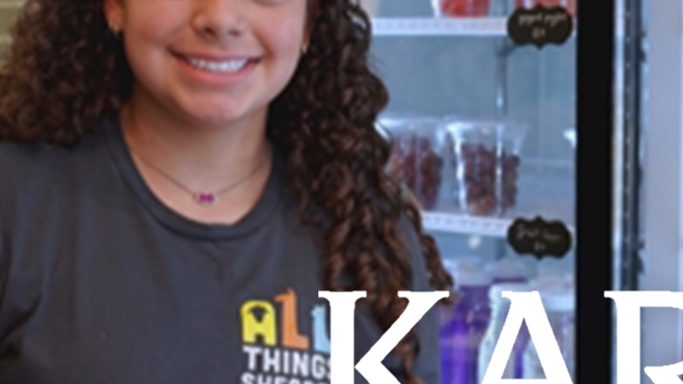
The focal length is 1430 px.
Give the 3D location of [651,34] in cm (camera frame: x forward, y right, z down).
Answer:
(212, 46, -24)

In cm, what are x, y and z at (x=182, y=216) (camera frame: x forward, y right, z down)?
(160, -17, 3)

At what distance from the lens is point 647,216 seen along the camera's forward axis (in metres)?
2.14

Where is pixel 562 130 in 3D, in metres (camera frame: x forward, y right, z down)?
(2.66, 0.41, -0.11)

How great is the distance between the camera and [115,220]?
1578 mm

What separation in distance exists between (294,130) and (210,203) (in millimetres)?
157

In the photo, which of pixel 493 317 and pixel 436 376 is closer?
pixel 436 376

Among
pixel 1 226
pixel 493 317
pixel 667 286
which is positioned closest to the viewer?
pixel 1 226

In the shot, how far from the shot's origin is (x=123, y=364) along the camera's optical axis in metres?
1.52

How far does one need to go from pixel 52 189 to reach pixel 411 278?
42 centimetres

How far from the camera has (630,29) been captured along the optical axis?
6.98ft

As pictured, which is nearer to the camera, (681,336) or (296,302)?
(296,302)

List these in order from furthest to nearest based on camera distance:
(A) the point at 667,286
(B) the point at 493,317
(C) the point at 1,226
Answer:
1. (B) the point at 493,317
2. (A) the point at 667,286
3. (C) the point at 1,226

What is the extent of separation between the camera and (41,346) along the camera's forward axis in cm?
152

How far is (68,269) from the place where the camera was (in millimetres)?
1537

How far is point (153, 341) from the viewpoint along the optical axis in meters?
1.54

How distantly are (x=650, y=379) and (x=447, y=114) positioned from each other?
79cm

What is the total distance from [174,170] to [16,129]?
6.8 inches

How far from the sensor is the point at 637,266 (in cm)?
216

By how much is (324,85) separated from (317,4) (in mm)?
97

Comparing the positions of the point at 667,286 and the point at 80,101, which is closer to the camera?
the point at 80,101

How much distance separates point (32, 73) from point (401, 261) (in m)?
0.47

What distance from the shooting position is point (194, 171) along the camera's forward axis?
163 centimetres
